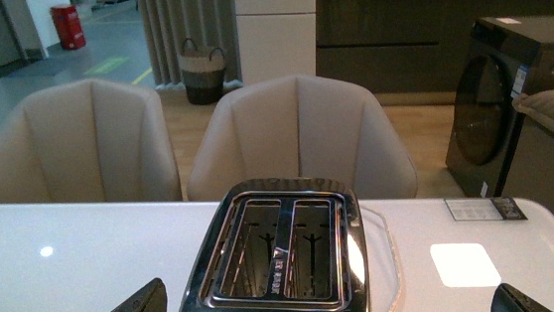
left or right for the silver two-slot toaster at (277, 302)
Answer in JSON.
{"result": "left"}
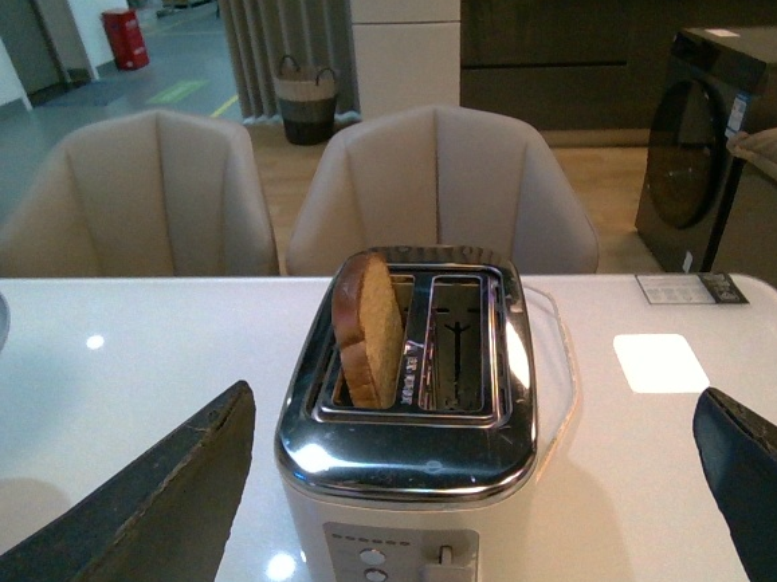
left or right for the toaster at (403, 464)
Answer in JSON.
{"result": "left"}
